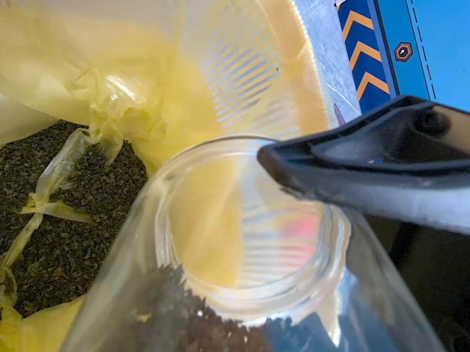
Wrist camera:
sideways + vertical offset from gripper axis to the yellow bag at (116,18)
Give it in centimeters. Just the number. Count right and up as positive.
-8.4, 8.0
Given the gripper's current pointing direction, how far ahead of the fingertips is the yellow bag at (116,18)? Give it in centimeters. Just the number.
14.4
